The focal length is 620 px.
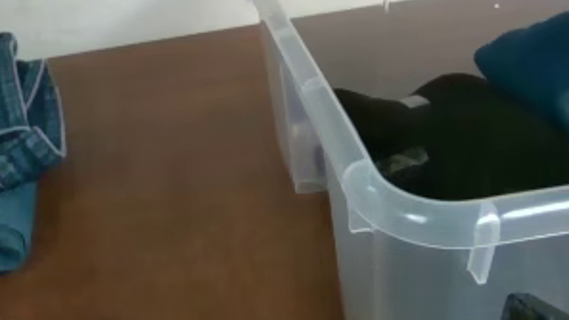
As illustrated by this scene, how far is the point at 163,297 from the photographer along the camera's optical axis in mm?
331

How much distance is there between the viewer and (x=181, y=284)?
33.9 centimetres

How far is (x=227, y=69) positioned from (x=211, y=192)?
0.576 feet

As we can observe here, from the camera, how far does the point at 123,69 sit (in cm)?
55.8

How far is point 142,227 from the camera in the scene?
37.8 centimetres

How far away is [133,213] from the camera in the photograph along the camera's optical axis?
388 mm

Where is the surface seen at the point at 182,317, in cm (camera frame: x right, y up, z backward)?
(-5.3, -8.0, -32.0)

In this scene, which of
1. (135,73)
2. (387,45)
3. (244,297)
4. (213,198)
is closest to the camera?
(244,297)

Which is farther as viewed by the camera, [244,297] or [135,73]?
[135,73]

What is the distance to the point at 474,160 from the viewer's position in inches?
12.52

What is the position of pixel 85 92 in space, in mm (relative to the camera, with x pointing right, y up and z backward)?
(-174, 58, -522)

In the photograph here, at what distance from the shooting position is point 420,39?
439mm

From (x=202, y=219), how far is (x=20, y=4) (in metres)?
0.316

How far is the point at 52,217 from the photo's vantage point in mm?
386

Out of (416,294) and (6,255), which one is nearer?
(416,294)

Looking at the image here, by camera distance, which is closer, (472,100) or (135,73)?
(472,100)

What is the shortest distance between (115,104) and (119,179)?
0.106 m

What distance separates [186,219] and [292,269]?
0.077 metres

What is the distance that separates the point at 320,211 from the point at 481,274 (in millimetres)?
204

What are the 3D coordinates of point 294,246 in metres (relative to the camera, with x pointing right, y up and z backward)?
(0.004, -0.049, -0.364)

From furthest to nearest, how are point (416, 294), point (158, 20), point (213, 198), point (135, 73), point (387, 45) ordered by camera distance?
point (158, 20) > point (135, 73) > point (387, 45) > point (213, 198) > point (416, 294)

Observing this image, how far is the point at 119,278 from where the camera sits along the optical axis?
34.3cm

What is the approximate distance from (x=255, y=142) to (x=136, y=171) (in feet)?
0.288
